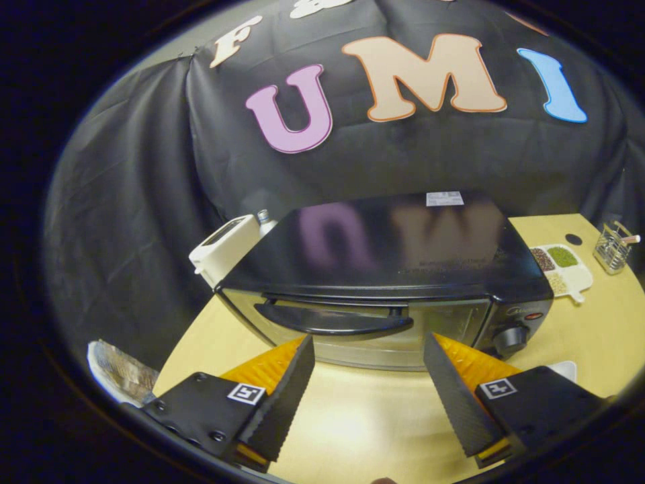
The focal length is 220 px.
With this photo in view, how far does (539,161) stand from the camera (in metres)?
0.322

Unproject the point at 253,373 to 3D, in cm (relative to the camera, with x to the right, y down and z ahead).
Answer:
(-4.0, 7.4, 8.9)

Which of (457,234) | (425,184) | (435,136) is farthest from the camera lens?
(425,184)

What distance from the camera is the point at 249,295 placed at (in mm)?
206

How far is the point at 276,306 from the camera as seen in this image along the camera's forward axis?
188mm

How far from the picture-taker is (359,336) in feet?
0.462

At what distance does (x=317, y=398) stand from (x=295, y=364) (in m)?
0.240

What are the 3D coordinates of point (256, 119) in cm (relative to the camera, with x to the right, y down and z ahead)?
(-25.1, -46.6, 61.6)

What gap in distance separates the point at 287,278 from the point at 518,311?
196 mm

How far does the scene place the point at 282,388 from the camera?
77mm

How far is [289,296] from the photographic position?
0.184 m

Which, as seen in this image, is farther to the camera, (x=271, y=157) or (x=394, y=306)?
(x=271, y=157)

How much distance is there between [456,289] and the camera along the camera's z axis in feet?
0.408

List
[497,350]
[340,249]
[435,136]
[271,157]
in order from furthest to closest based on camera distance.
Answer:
[271,157] > [435,136] > [340,249] > [497,350]

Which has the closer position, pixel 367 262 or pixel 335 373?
pixel 367 262

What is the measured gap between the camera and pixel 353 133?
0.536 metres

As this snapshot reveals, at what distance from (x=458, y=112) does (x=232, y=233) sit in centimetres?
66.0

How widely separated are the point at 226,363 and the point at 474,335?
0.449 meters

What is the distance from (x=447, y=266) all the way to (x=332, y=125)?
1.867 ft

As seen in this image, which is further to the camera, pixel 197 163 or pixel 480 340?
pixel 197 163

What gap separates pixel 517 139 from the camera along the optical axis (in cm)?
32.6

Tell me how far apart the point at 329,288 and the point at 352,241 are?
0.073 m

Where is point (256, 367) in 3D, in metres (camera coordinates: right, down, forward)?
(-0.039, 0.074, 0.096)
